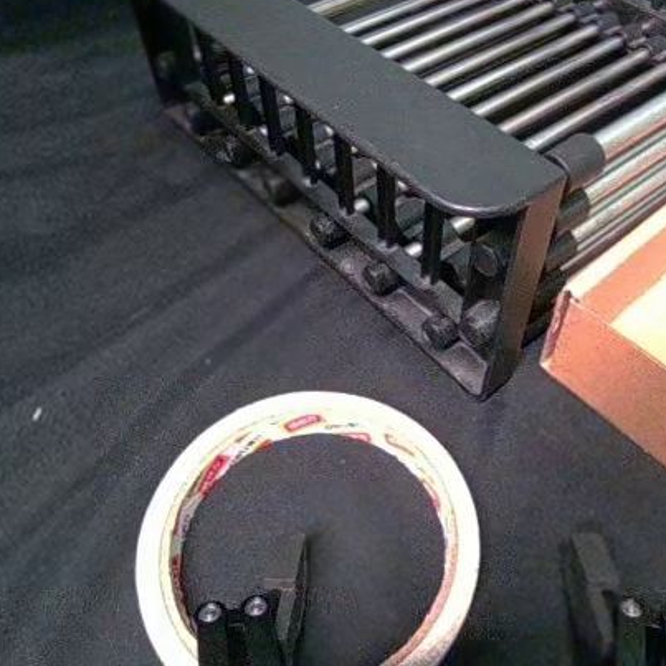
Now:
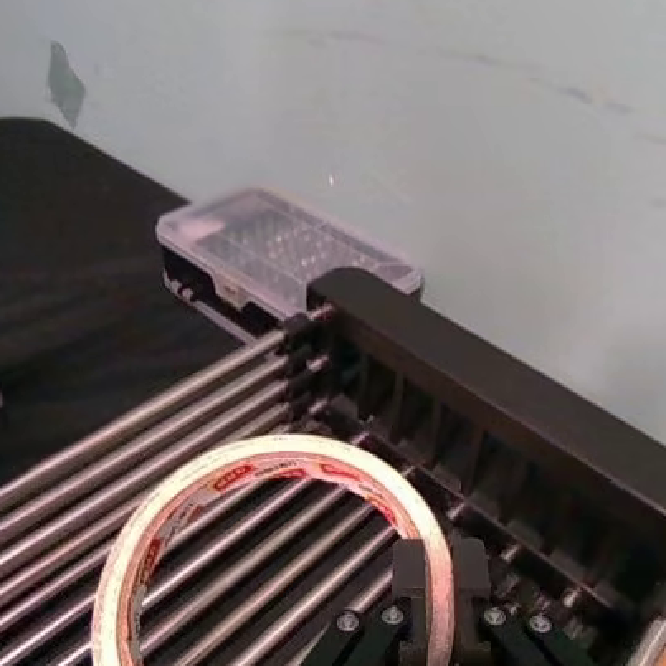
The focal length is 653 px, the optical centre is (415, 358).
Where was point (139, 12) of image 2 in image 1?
out of view
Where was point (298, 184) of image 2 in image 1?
out of view
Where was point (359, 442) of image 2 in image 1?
out of view
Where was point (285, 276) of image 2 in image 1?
out of view
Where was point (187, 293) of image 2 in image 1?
out of view
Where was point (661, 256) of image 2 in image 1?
out of view
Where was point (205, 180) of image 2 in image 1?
out of view
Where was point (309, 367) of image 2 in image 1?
out of view
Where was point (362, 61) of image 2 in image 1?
out of view
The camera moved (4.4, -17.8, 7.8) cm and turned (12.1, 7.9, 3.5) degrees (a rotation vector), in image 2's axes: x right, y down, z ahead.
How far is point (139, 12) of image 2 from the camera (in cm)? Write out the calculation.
Same point in image 1: out of view, so can't triangulate
Depth ≈ 48.3 cm
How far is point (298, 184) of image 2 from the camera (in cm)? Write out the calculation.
Same point in image 1: out of view, so can't triangulate
Depth ≈ 45.4 cm
